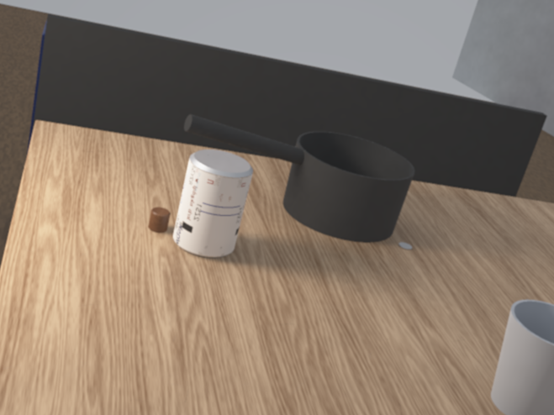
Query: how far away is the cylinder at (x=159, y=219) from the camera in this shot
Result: approximately 37.3in
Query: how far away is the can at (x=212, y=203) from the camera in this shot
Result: approximately 35.2in
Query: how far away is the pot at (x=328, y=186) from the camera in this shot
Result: approximately 41.1in
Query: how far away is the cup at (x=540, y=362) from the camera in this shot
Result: approximately 28.9in
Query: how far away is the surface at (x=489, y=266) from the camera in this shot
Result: approximately 43.4in
